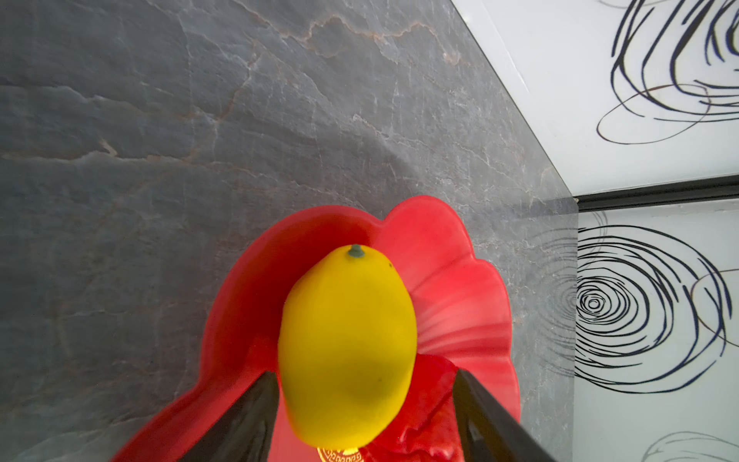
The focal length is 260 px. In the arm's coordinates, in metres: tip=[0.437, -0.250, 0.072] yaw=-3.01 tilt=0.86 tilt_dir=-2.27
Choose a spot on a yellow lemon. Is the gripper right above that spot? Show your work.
Yellow lemon: at (347, 342)
Where the gripper would land: (365, 384)
Gap right in the image ≈ -0.009 m
Gap up in the image ≈ 0.016 m
Image right, in the arm's axes = (cos(yaw), sin(yaw)) = (cos(-3.01), sin(-3.01)) = (-0.991, -0.131)
Image up, in the arm's axes = (-sin(yaw), cos(yaw)) = (0.131, -0.991)
Move = gap right * image right + gap up * image up = -0.009 * (-0.991, -0.131) + 0.016 * (0.131, -0.991) = (0.011, -0.015) m
Target = tip + move = (0.437, -0.250) + (0.011, -0.015) = (0.448, -0.265) m
Distance to move = sqrt(0.011^2 + (-0.015)^2) = 0.019 m
Lined up (within 0.02 m)? 0.019 < 0.02, so yes
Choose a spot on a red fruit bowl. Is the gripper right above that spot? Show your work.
Red fruit bowl: at (455, 286)
Where the gripper would land: (365, 384)
Gap right in the image ≈ 0.114 m
Gap up in the image ≈ 0.022 m
Image right, in the arm's axes = (cos(yaw), sin(yaw)) = (cos(-3.01), sin(-3.01)) = (-0.991, -0.131)
Image up, in the arm's axes = (-sin(yaw), cos(yaw)) = (0.131, -0.991)
Move = gap right * image right + gap up * image up = 0.114 * (-0.991, -0.131) + 0.022 * (0.131, -0.991) = (-0.110, -0.037) m
Target = tip + move = (0.437, -0.250) + (-0.110, -0.037) = (0.327, -0.287) m
Distance to move = sqrt((-0.110)^2 + (-0.037)^2) = 0.116 m
Lined up (within 0.02 m)? 0.116 >= 0.02, so no
